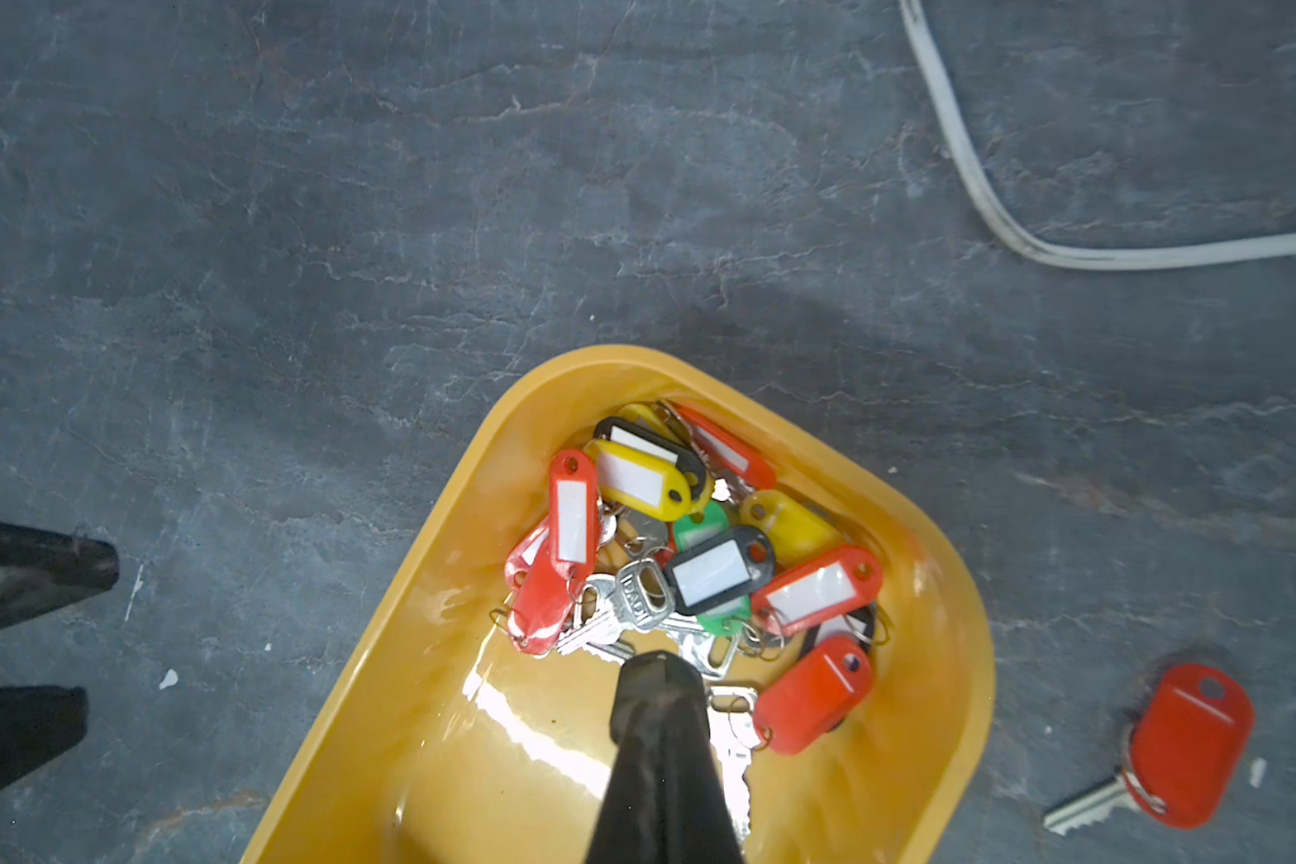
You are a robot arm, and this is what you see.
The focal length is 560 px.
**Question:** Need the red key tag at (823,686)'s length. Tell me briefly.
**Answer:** It's about 48 millimeters long.

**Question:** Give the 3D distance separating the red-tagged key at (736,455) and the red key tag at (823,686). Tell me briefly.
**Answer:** Approximately 84 millimeters.

